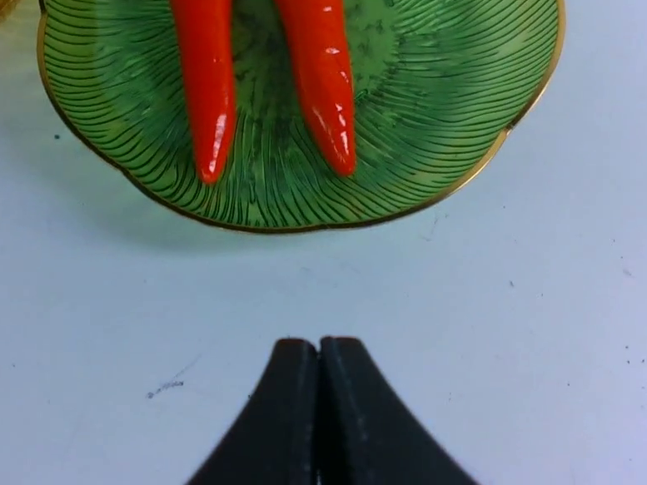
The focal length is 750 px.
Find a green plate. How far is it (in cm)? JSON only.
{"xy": [452, 52], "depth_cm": 38.6}
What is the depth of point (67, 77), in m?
0.36
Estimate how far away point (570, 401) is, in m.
0.34
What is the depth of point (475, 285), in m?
0.35
